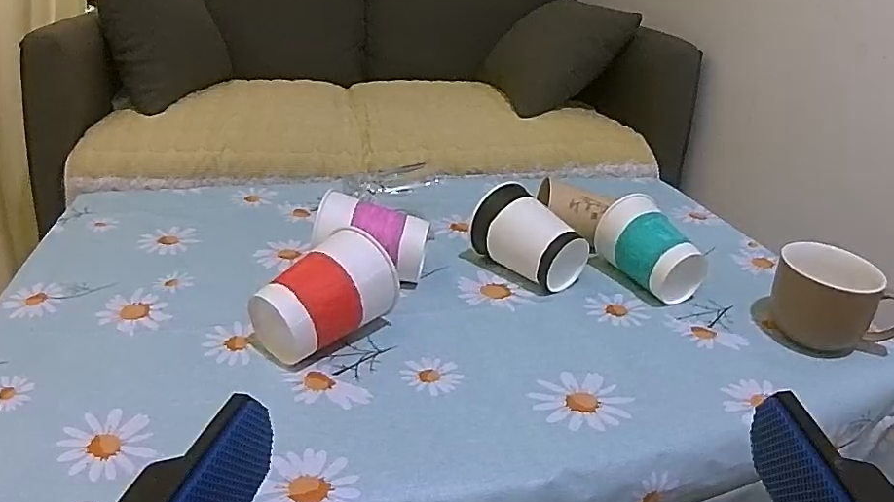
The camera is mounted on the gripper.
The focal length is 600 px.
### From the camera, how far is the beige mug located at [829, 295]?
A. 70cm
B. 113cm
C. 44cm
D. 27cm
C

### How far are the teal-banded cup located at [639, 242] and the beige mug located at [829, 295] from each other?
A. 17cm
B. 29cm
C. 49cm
A

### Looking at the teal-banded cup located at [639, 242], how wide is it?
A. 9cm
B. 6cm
B

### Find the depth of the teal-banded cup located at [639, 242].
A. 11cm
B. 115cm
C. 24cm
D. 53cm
D

